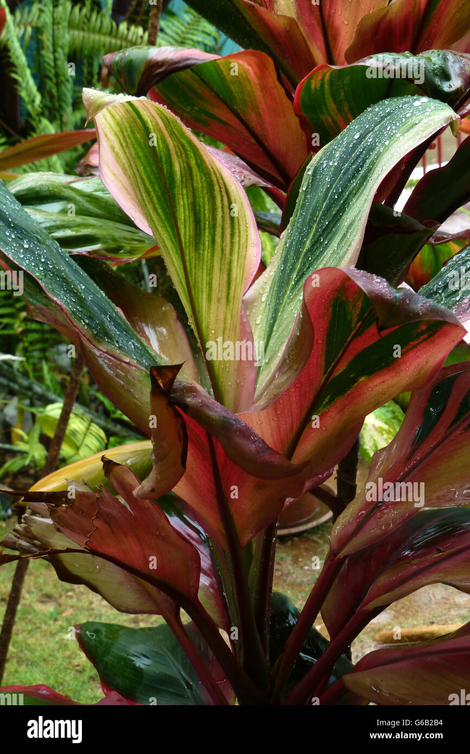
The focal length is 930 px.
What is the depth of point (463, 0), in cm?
87.6
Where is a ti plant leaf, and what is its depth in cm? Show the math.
Pixel: (186, 224)
Edges: (134, 100), (252, 396)
Apparent span = sqrt((252 - 134)**2 + (396 - 100)**2) = 319 px
True span ~ 27.7 cm
Depth = focal length * true span / apparent span = 930 * 27.7 / 319 = 80.8 cm
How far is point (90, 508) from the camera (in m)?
0.801
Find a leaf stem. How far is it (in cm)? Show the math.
Pixel: (240, 586)
Edges: (206, 432), (262, 690)
Apparent span = sqrt((262 - 206)**2 + (690 - 432)**2) = 264 px
True span ~ 24.1 cm
Depth = focal length * true span / apparent span = 930 * 24.1 / 264 = 84.9 cm
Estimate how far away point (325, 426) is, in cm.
75.6
